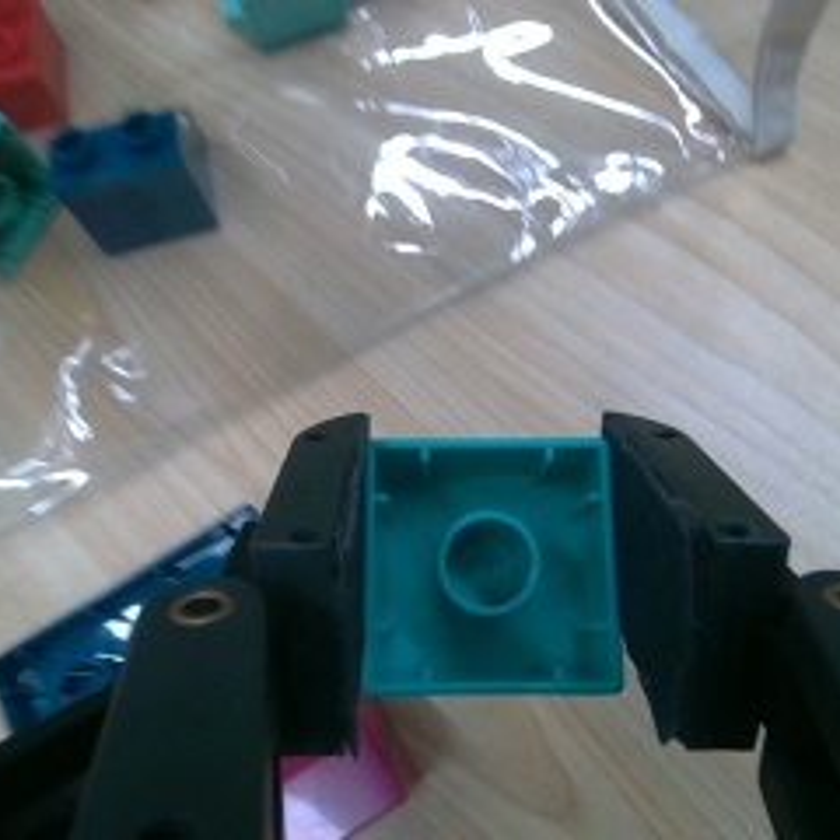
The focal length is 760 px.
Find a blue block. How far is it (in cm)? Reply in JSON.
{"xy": [131, 183], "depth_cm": 17.8}
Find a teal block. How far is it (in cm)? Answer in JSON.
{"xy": [491, 603], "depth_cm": 9.0}
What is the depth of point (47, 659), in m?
0.16
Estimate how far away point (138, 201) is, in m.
0.18
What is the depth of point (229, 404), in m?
0.18
